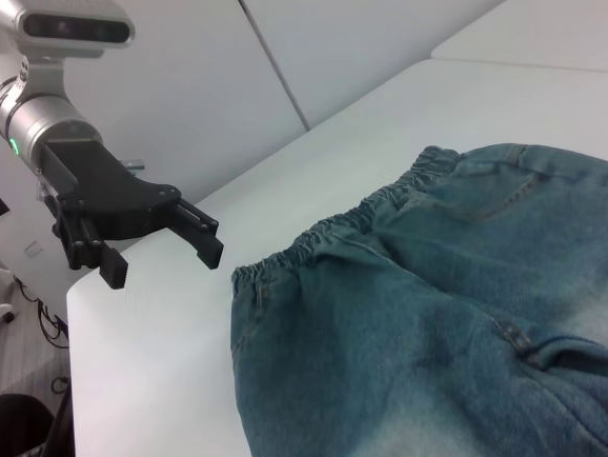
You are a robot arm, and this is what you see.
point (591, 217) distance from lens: 47 cm
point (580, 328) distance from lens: 41 cm
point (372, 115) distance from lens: 85 cm
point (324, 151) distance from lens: 83 cm
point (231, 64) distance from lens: 84 cm
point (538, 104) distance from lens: 65 cm
